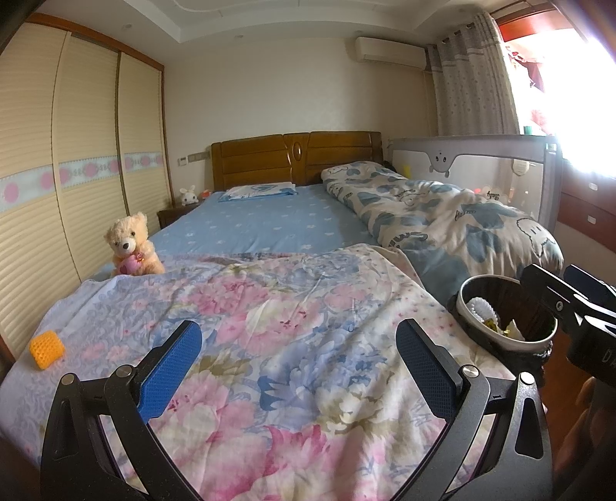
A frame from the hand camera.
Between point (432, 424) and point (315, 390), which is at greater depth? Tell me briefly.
Point (315, 390) lies farther out.
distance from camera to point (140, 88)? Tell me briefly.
That's 162cm.
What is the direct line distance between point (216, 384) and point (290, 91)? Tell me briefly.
About 260cm, straight-line.
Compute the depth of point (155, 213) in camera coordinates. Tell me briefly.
Depth: 207cm.
